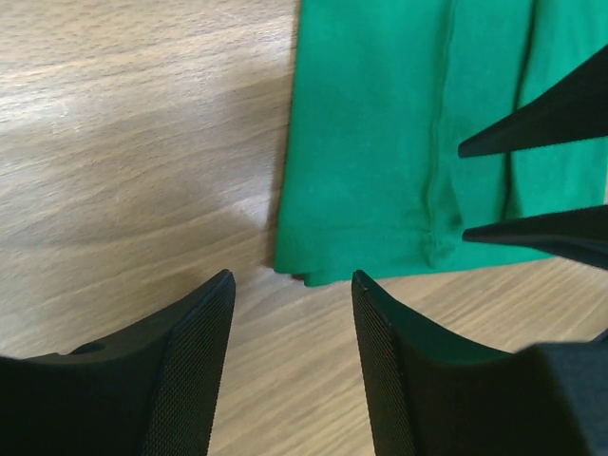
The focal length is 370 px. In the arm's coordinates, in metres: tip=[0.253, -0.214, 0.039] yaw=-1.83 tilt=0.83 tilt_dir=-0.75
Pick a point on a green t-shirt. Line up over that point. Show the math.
Green t-shirt: at (402, 78)
Where the gripper would land: (264, 257)
Offset right in the image ≈ 0.075 m
Offset up in the image ≈ 0.087 m
Image right, in the arm's axes = (cos(yaw), sin(yaw)) = (cos(-1.83), sin(-1.83)) = (-0.256, -0.967)
Image up, in the arm's axes = (-sin(yaw), cos(yaw)) = (0.967, -0.256)
Move = offset right × image right + offset up × image up = 0.075 × (-0.256, -0.967) + 0.087 × (0.967, -0.256) = (0.065, -0.095) m
Target = tip + move = (0.253, -0.214) + (0.065, -0.095) = (0.318, -0.309) m
Distance to move = √(0.065² + (-0.095)²) = 0.115 m
Lined up to begin with (within 0.02 m)? 0.115 ≥ 0.02, so no
